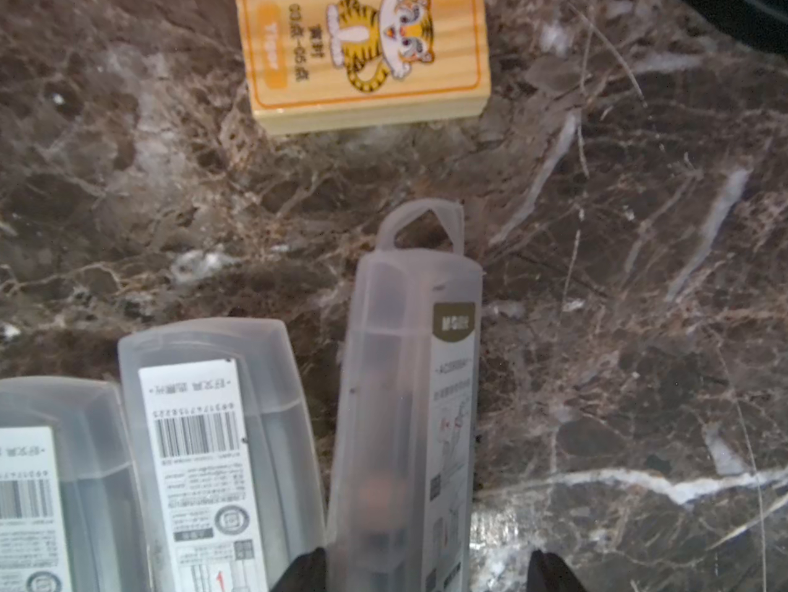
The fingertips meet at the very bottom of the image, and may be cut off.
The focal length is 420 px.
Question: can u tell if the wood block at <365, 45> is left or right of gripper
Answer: left

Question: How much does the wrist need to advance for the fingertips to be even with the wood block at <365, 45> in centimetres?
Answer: 6.1 centimeters

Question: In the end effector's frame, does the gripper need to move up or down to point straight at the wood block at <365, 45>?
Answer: up

